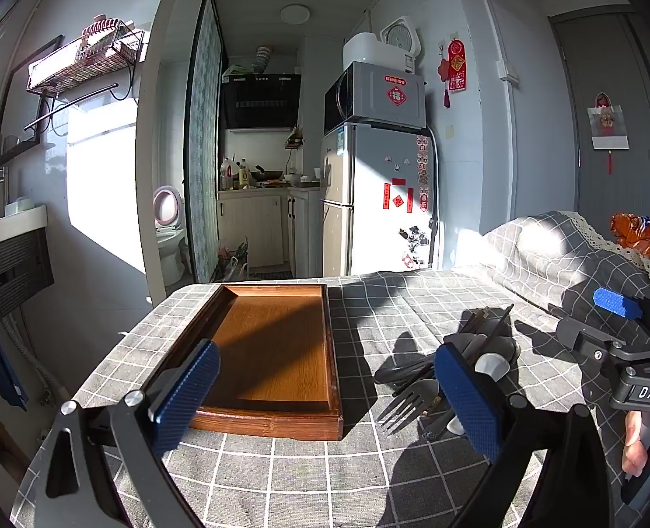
how far apart the spot at (424, 418) and the spot at (500, 285)
(1) 40.5 centimetres
(2) 20.3 centimetres
1
Does the spot at (500, 285) appear deeper in the image than the spot at (311, 201)?
(1) No
(2) Yes
1
how far is it the spot at (311, 201) to the spot at (186, 168)
(1) 67.8 centimetres
(2) 46.9 centimetres
1
distance from camera to the spot at (424, 418)?
(1) 19.5 centimetres
(2) 30.4 centimetres
1
What's the distance to the spot at (129, 252) from the camera position?
(1) 41.8 centimetres
(2) 60.1 centimetres
2
What is the depth value of the spot at (172, 67)?
(1) 117.9 centimetres
(2) 187.4 centimetres
(3) 74.2 centimetres
(4) 297.7 centimetres
2
Depth estimate for the spot at (186, 168), please.
(1) 117.7 centimetres
(2) 176.3 centimetres
(3) 395.2 centimetres
(4) 263.9 centimetres
1
Compute the depth of the spot at (334, 239) in camera coordinates.
(1) 161.6 centimetres
(2) 109.2 centimetres
(3) 49.8 centimetres
(4) 73.7 centimetres
2
